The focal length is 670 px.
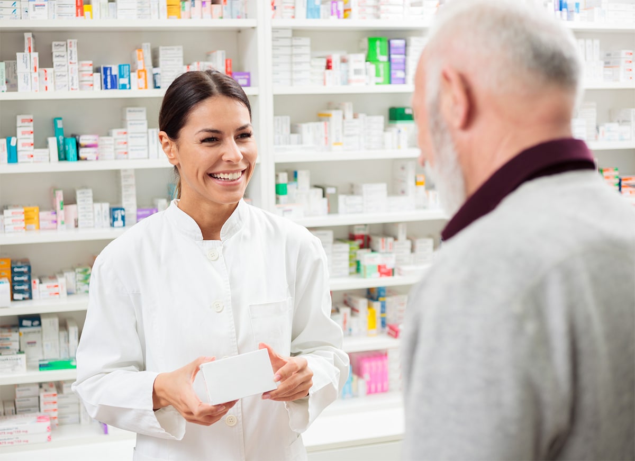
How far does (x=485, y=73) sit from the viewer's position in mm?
723

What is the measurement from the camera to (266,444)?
1627 millimetres

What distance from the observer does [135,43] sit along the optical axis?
3.46m

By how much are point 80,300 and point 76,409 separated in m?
0.58

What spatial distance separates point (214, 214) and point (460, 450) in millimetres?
1177

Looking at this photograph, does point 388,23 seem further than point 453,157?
Yes

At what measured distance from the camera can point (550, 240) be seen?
2.07ft

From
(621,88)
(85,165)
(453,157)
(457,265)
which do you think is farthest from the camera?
(621,88)

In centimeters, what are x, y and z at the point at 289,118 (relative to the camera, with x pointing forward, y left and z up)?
(354, 15, 59)

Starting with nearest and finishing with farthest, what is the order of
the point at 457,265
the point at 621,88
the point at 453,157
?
the point at 457,265, the point at 453,157, the point at 621,88

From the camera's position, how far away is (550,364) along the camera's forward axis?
2.01 feet

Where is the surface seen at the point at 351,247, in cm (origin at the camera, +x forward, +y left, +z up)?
(374, -19, -10)

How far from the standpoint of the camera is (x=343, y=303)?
3.91 m

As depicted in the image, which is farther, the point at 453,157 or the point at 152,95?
the point at 152,95

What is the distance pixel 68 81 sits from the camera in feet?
10.4

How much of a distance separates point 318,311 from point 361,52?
2.42 metres

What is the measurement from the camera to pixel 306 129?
3525mm

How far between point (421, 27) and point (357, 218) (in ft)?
3.56

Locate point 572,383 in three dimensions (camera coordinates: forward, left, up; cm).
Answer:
(62, -24, -14)

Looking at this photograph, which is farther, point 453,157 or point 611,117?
point 611,117

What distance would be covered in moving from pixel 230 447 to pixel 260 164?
195 cm

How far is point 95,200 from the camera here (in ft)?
11.5

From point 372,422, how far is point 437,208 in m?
1.22
